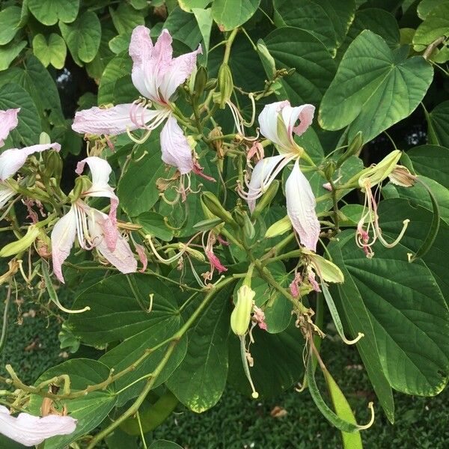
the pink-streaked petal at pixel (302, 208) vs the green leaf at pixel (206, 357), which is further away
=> the green leaf
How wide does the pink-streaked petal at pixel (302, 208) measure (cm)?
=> 1.5 centimeters
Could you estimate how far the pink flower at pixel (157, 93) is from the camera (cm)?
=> 47.8 centimeters
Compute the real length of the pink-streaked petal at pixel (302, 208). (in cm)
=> 4.4 centimeters
